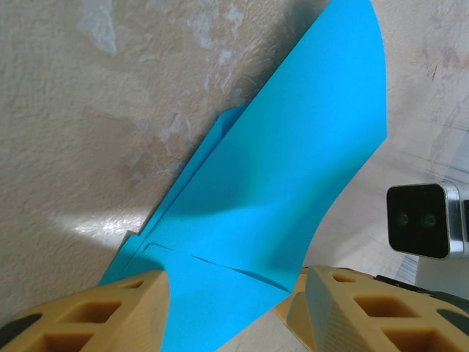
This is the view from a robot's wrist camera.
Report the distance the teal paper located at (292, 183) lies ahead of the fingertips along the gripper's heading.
Close to 3.7 cm.
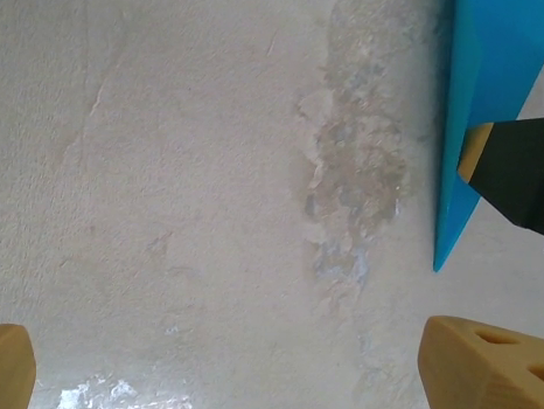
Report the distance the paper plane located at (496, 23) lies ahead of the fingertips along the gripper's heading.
Close to 21.9 cm.
